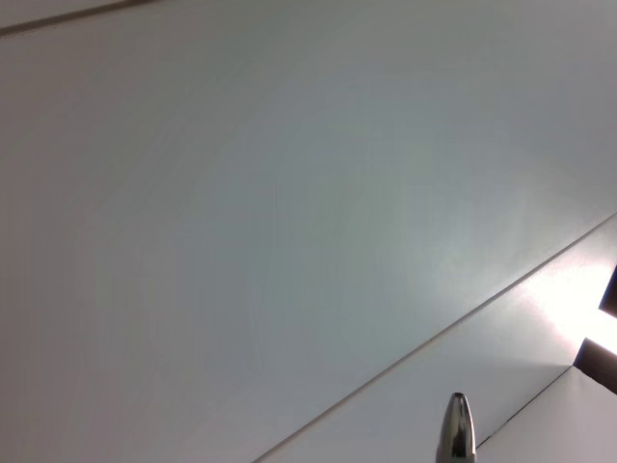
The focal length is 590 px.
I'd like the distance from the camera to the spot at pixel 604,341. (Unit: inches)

93.7

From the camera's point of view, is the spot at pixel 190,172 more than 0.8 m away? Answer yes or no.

no

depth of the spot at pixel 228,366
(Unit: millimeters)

447

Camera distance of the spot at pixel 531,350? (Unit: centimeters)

87.5

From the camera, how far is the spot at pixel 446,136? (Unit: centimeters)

47.7

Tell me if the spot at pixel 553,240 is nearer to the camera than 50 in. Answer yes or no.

yes

